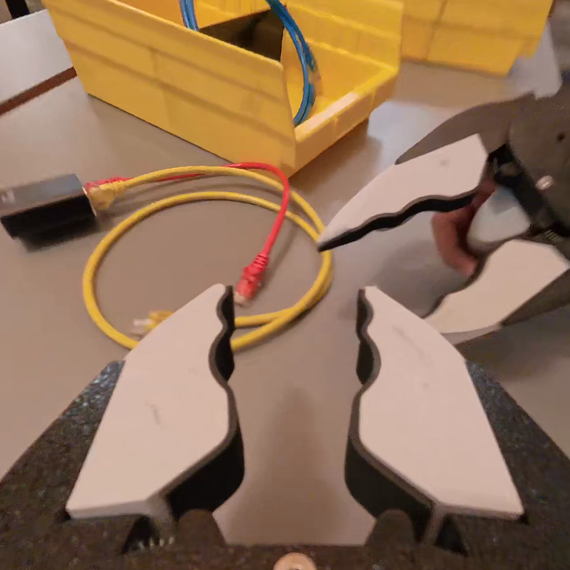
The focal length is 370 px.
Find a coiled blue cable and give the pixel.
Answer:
(286, 34)

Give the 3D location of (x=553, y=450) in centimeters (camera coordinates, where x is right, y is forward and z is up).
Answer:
(5.0, 6.5, -3.1)

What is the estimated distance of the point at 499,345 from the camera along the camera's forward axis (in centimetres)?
24.9

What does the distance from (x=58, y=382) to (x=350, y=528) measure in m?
0.18

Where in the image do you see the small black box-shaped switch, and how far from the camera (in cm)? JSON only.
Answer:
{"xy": [42, 205], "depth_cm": 26.9}

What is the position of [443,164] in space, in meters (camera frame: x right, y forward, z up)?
(0.078, 0.188, 0.058)

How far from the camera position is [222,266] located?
285mm

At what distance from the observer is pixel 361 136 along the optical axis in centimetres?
43.1

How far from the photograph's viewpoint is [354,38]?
430mm

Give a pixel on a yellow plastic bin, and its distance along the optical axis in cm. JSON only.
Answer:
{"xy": [189, 77], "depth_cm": 33.3}

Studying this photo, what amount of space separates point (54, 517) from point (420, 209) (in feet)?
0.62

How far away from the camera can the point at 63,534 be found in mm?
55

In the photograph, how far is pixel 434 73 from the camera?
583 millimetres

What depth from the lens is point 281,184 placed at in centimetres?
33.6

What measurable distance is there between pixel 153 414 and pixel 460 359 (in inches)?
2.82

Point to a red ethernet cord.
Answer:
(276, 222)

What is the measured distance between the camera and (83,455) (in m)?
0.07

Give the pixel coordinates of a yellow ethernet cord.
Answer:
(215,197)
